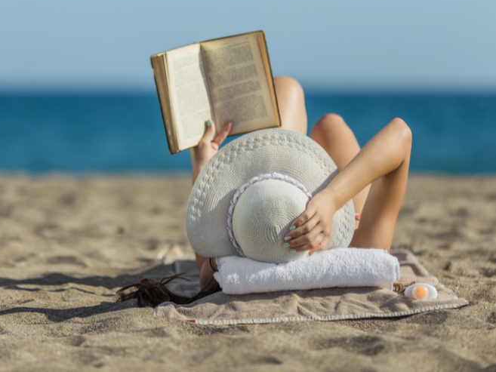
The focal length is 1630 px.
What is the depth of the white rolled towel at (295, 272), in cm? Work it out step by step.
Opposite edges: (214, 274), (399, 268)
Actual size ≈ 35.2 cm
Size in pixels = √((399 − 214)² + (274 − 268)²) = 185 px
Depth = focal length × actual size / size in pixels = 1630 × 35.2 / 185 = 310.1 cm
